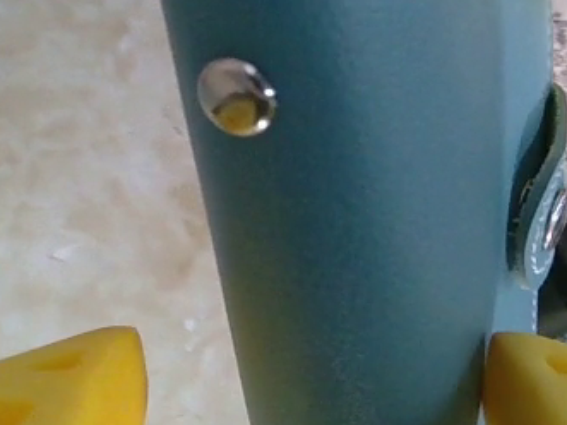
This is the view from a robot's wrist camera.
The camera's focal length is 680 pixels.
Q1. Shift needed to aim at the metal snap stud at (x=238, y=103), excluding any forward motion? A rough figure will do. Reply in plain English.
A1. That's 0.01 m to the left and 0.05 m up.

